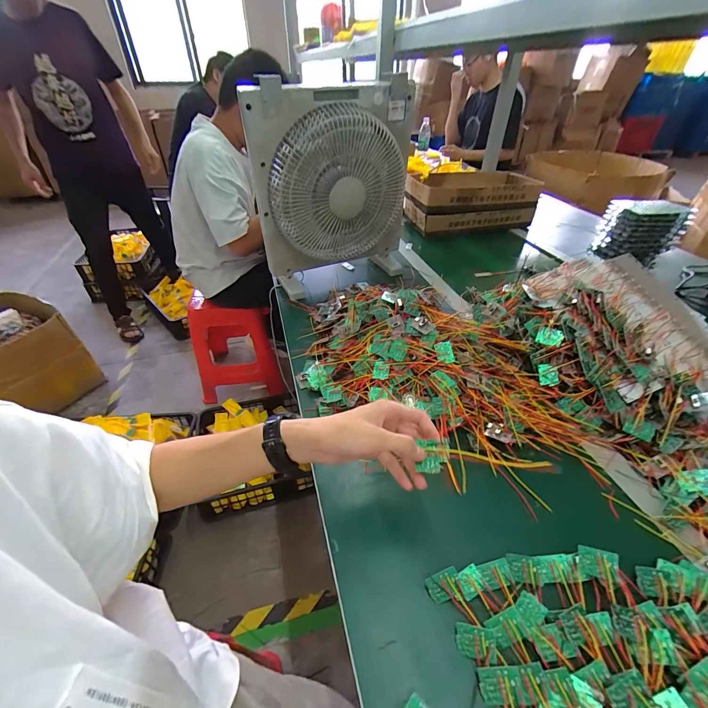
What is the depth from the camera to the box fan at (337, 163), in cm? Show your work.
Edges: (276, 78), (278, 278)
Actual span parallel to the image plane ≈ 46.3 cm
Span in the image = √((278 - 276)² + (278 - 78)²) = 200 px
Focal length ≈ 340 px
Depth = focal length × actual span / span in the image = 340 × 46.3 / 200 = 78.7 cm
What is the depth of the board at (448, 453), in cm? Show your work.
Edges: (418, 445), (554, 471)
Actual span parallel to the image plane ≈ 14.2 cm
Span in the image = √((554 - 418)² + (471 - 445)²) = 138 px
Depth = focal length × actual span / span in the image = 340 × 14.2 / 138 = 35.0 cm
